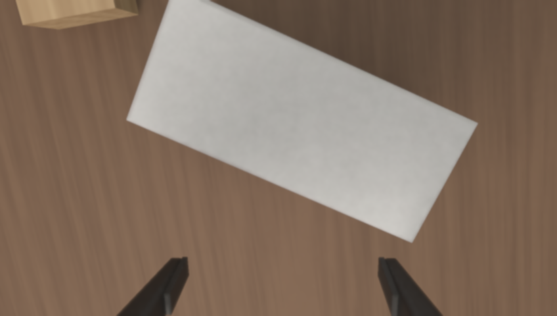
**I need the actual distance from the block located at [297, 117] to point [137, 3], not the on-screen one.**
Roughly 4.0 inches.

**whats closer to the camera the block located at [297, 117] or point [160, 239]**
The block located at [297, 117].

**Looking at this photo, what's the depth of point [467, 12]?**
Roughly 7.2 inches.

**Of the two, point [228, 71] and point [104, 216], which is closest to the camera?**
Point [228, 71].

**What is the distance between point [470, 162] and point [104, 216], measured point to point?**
Roughly 6.8 inches.

